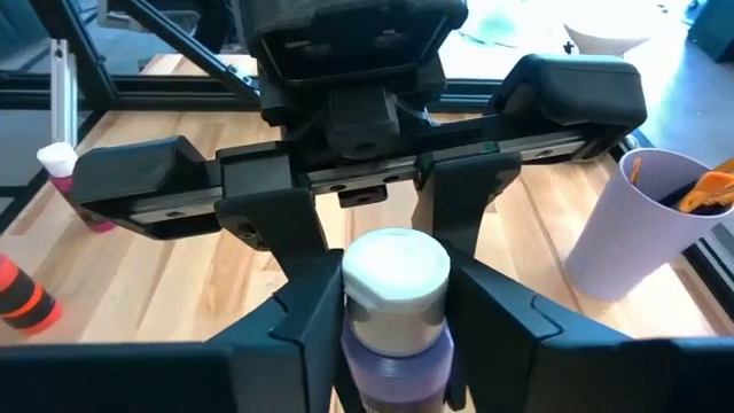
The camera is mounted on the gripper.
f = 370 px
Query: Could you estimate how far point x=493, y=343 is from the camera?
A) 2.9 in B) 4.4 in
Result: A) 2.9 in
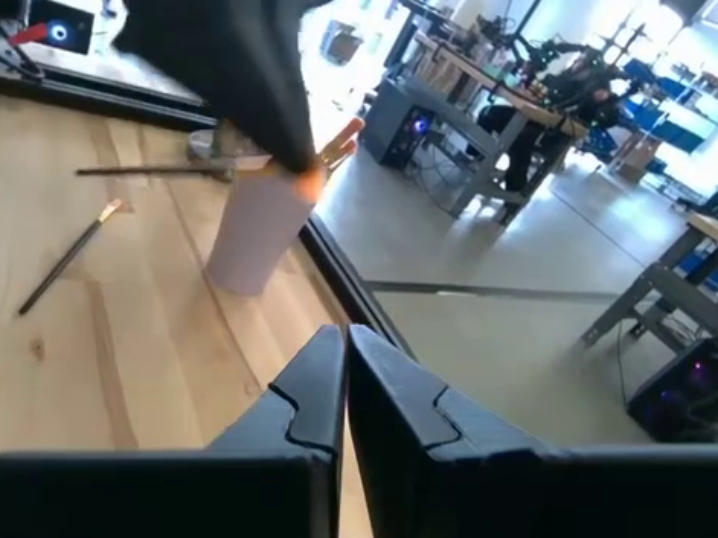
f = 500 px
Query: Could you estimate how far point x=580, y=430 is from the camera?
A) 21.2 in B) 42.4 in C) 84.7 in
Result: C) 84.7 in
